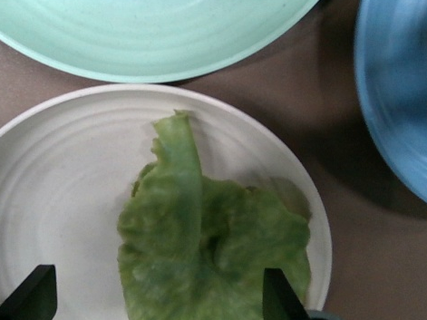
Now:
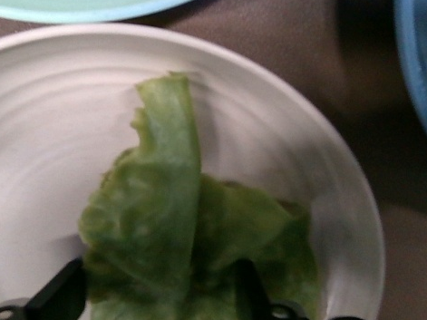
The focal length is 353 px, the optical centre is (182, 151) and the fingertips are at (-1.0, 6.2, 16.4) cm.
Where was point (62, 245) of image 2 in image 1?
[96, 237]
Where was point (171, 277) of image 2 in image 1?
[186, 253]
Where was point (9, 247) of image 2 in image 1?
[55, 239]
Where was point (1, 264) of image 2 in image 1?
[48, 252]
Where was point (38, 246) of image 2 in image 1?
[78, 238]
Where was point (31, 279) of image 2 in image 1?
[71, 264]
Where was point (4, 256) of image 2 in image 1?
[51, 247]
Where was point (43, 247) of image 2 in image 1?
[81, 239]
